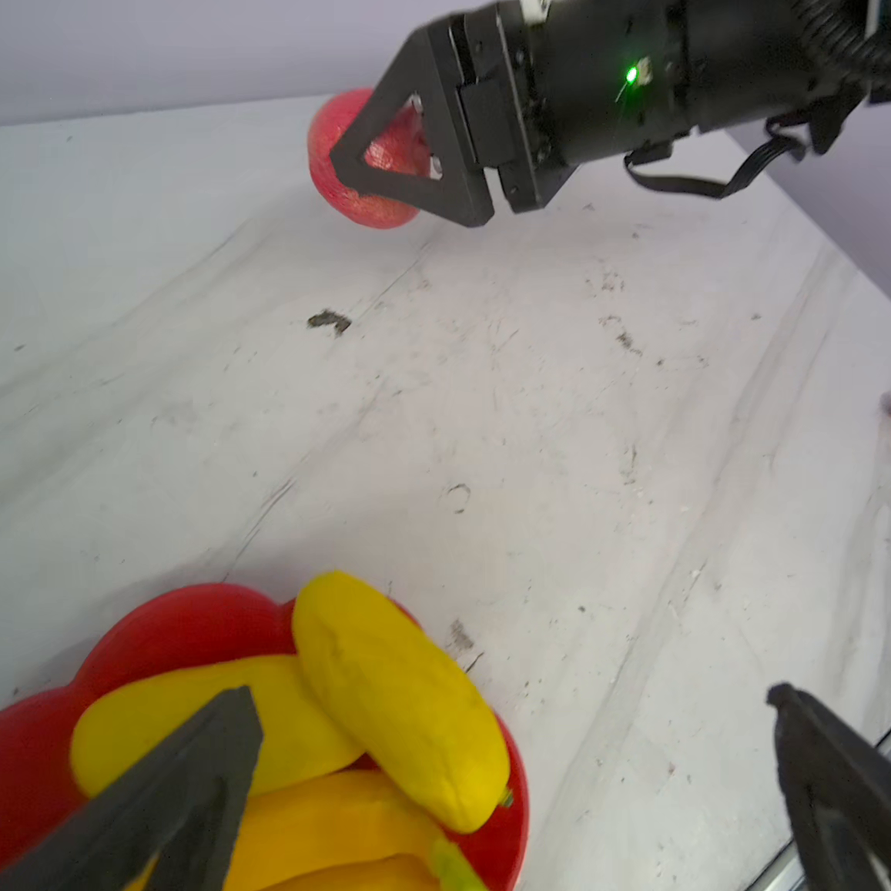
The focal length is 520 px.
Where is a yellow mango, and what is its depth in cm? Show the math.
Pixel: (390, 685)
Endpoints: (301, 593), (500, 801)
Size in the image = √((500 − 301)² + (801 − 593)²) = 288 px
Real size ≈ 11.8 cm
Depth = focal length × real size / size in the image = 520 × 11.8 / 288 = 21.3 cm
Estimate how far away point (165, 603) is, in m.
0.249
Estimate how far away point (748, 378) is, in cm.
47.9
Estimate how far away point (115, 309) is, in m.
0.373
